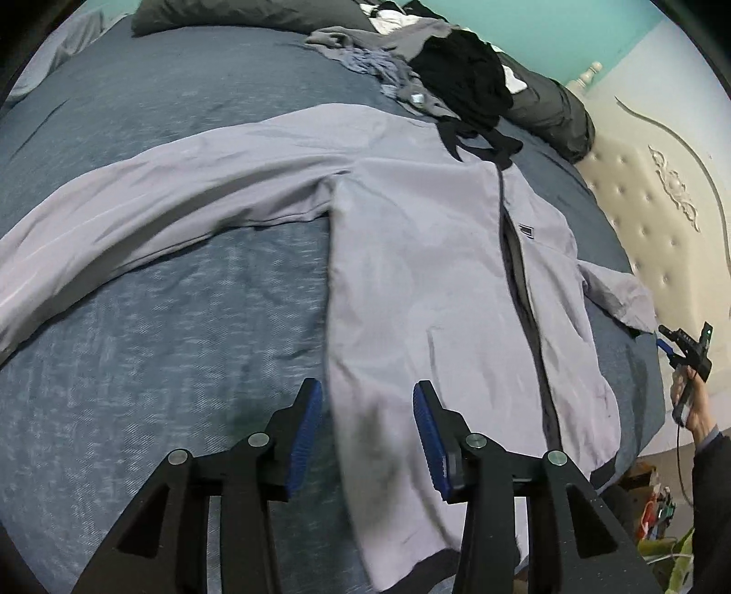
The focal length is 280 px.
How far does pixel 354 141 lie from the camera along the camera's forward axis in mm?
278

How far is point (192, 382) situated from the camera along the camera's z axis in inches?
6.22

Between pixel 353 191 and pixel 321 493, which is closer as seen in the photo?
pixel 321 493

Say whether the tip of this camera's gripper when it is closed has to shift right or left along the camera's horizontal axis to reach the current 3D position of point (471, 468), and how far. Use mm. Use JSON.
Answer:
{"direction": "right", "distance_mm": 33}

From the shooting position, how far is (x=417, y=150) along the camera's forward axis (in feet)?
1.101

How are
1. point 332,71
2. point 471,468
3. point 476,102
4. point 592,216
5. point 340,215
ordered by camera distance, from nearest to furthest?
point 471,468 → point 340,215 → point 332,71 → point 476,102 → point 592,216

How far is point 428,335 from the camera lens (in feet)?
0.752

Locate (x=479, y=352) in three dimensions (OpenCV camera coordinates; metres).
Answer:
(0.105, 0.039, 0.244)

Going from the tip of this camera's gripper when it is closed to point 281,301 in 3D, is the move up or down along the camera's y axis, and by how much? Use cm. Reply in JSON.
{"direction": "up", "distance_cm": 4.2}

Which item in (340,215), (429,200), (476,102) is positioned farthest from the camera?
(476,102)

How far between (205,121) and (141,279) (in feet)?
0.694

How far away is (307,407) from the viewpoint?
0.100 m

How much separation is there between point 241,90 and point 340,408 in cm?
42.0

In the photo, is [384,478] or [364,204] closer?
[384,478]

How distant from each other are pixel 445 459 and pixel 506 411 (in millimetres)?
194

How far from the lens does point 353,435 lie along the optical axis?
0.591 ft

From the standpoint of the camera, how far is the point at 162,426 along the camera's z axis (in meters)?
0.136

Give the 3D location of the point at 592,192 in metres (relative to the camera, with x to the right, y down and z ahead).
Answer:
(0.903, -0.474, 0.773)

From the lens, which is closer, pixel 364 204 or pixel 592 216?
pixel 364 204

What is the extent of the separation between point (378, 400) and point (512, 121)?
1035 millimetres

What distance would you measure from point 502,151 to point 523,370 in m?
0.432

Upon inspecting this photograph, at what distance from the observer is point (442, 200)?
0.291 meters

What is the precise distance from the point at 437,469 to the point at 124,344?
202 mm

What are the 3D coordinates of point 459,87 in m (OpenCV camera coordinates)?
(0.214, -0.513, 0.465)

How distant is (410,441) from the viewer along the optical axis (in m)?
0.188

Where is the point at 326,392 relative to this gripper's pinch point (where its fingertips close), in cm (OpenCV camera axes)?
(-2.8, 2.4, 6.6)

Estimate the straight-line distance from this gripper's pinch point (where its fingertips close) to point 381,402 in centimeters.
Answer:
6.8
